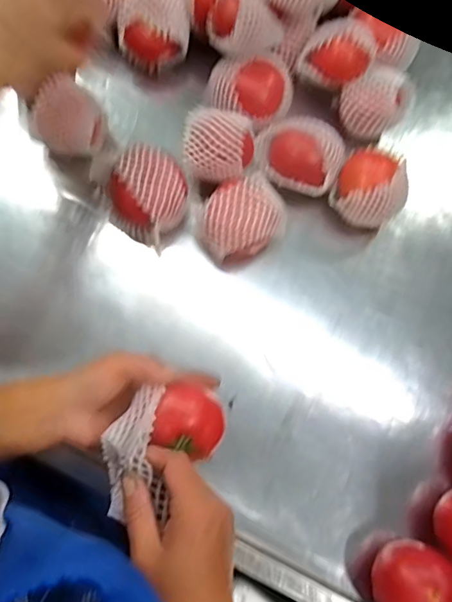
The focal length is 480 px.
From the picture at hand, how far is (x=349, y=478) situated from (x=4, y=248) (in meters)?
0.457

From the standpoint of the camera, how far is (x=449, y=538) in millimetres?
463

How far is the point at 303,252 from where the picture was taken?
57.8cm

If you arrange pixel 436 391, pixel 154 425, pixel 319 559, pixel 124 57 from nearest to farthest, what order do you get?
pixel 154 425, pixel 319 559, pixel 436 391, pixel 124 57

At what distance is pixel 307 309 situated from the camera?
555 millimetres

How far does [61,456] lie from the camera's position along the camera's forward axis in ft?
1.664

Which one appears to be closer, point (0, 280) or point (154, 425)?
point (154, 425)

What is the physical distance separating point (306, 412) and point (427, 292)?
0.666ft

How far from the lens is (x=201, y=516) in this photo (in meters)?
0.294

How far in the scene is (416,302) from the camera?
0.557 meters

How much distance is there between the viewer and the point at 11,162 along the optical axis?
0.540m

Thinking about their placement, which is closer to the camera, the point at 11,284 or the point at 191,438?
the point at 191,438

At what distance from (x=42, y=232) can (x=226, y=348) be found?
0.862 feet

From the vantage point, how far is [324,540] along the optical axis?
48.4 cm

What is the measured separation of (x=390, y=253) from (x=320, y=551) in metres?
0.339

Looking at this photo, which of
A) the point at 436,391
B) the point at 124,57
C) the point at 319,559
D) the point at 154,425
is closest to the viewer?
the point at 154,425

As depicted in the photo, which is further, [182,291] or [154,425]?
[182,291]

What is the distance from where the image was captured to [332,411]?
520 mm

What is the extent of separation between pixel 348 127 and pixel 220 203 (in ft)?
0.654

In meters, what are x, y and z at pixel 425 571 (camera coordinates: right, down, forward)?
(0.182, 0.247, 0.436)

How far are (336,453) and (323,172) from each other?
0.306 metres

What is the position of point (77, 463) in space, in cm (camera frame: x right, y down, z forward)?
(-16.0, 17.5, 51.4)

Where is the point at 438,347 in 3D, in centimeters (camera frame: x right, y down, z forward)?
(24.2, 5.3, 54.4)
